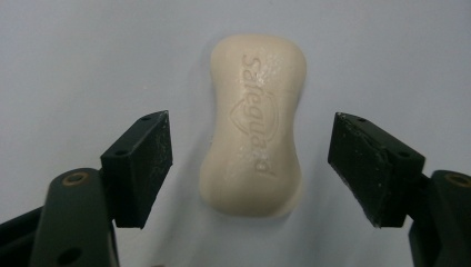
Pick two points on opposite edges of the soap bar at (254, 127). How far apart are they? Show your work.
True size ≈ 8.9 cm
Endpoints: (248, 215), (262, 35)
Size in the image = √((262 - 248)² + (215 - 35)²) = 181 px
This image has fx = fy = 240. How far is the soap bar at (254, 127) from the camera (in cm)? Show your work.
Depth = focal length · true size / size in the image = 240 · 8.9 / 181 = 11.8 cm
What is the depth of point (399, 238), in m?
0.137
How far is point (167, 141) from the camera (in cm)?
10.1
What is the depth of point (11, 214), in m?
0.131
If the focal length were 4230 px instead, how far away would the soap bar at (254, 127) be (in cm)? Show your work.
Depth = focal length · true size / size in the image = 4230 · 8.9 / 181 = 208.0 cm
